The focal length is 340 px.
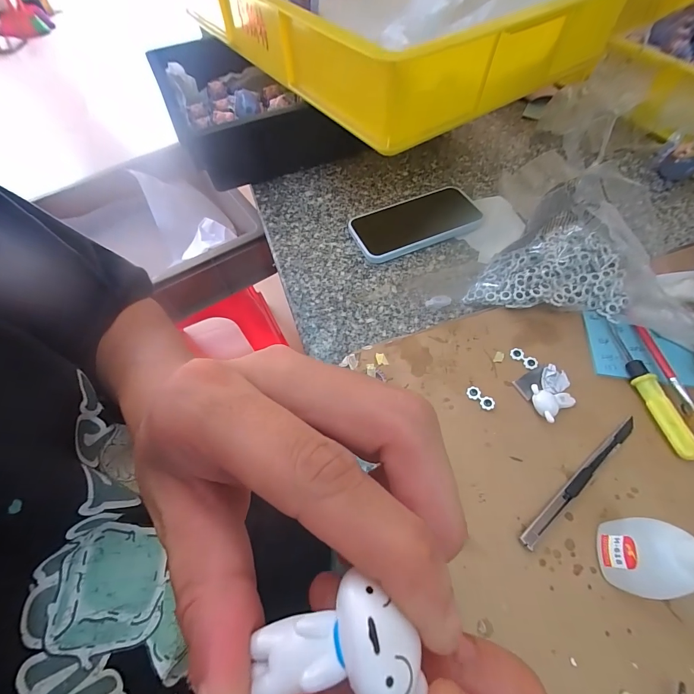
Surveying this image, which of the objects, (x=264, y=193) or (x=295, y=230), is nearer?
(x=295, y=230)

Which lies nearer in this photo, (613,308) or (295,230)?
(613,308)

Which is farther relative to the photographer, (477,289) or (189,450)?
(477,289)

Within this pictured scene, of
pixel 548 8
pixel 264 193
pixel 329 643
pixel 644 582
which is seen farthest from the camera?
pixel 264 193

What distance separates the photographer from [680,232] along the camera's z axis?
429 mm

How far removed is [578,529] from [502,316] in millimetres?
199

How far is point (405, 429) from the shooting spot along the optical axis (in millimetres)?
84

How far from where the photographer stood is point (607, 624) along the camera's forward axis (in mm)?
229

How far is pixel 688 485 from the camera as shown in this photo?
27.0cm

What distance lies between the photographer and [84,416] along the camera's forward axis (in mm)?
200

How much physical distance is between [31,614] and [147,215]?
0.814 m

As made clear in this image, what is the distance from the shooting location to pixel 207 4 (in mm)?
540

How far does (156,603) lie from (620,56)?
0.881 m

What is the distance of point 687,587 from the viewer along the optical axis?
198mm

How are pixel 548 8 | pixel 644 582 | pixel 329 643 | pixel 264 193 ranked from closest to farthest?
pixel 329 643
pixel 644 582
pixel 548 8
pixel 264 193

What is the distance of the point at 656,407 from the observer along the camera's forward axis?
0.295m

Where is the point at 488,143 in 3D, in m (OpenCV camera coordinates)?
(0.228, -0.329, 0.550)

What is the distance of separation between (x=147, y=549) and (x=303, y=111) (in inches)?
19.80

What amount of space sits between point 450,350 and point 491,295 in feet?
0.272

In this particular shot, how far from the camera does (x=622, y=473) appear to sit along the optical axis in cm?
27.9

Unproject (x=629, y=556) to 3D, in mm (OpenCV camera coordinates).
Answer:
(185, 137, 223)

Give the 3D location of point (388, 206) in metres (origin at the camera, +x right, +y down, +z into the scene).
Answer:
(0.057, -0.191, 0.463)

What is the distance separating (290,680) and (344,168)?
1.865ft
